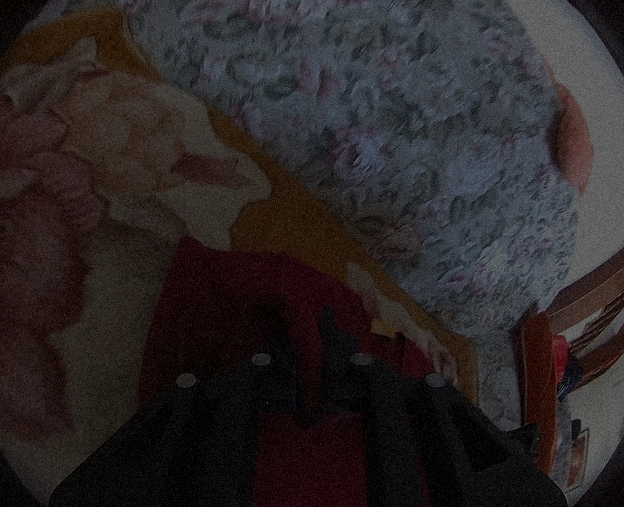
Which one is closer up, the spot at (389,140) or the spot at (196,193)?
The spot at (196,193)
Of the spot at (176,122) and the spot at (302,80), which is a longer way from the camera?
The spot at (302,80)
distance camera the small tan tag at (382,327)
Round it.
0.27 metres
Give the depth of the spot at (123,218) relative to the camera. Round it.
0.12 metres
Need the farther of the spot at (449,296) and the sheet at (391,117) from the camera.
The spot at (449,296)
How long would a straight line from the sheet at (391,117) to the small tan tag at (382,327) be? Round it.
0.27 metres
